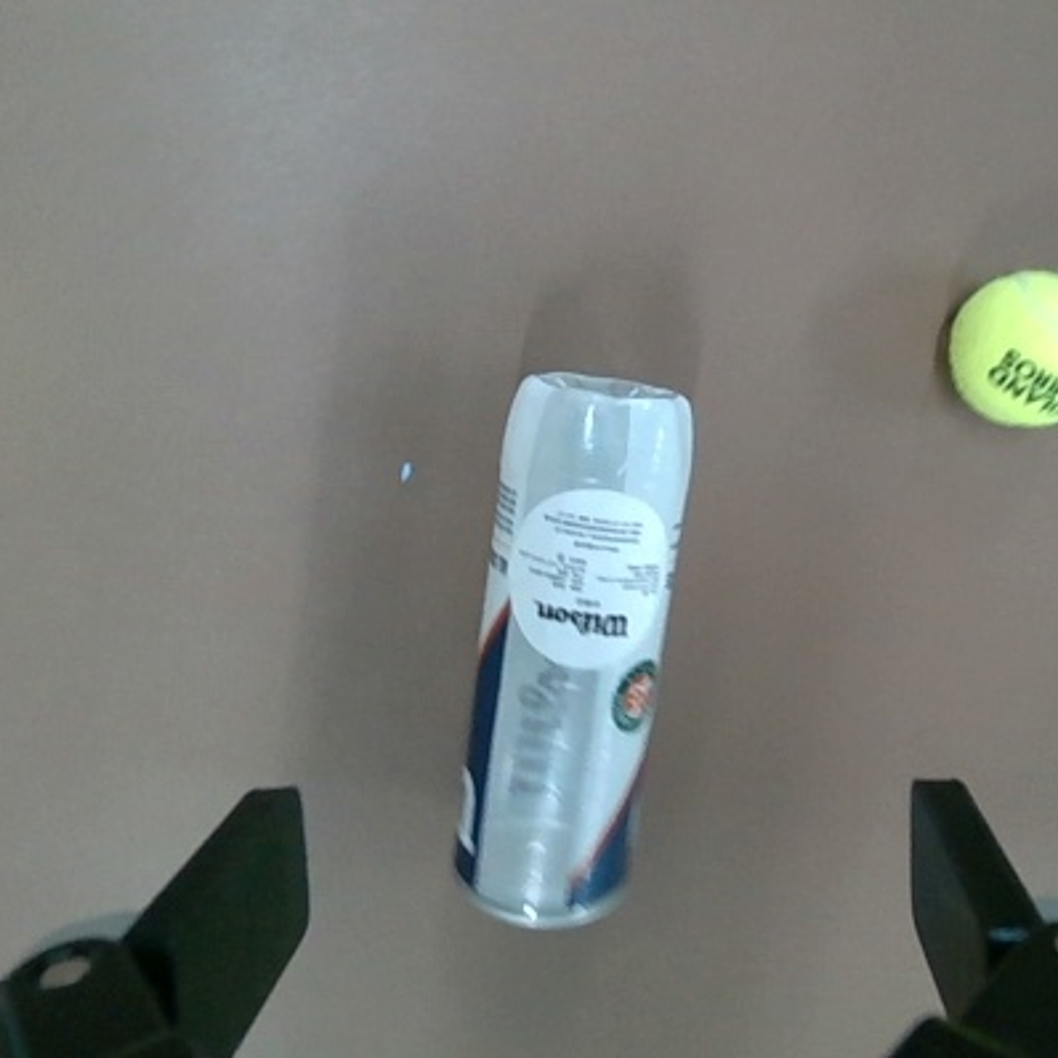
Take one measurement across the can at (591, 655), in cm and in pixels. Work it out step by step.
Actual size ~ 7.2 cm
Opposite edges: (479, 639), (660, 665)
Size in pixels = sqrt((660 - 479)**2 + (665 - 639)**2) = 183 px
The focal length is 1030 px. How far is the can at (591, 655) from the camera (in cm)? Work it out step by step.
Distance from the camera = focal length * actual size / size in pixels = 1030 * 7.2 / 183 = 40.5 cm
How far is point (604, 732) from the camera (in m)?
0.398
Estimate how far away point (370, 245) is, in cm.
41.0
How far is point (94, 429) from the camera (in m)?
0.395
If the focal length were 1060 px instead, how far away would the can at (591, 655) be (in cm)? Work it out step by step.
Distance from the camera = focal length * actual size / size in pixels = 1060 * 7.2 / 183 = 41.7 cm
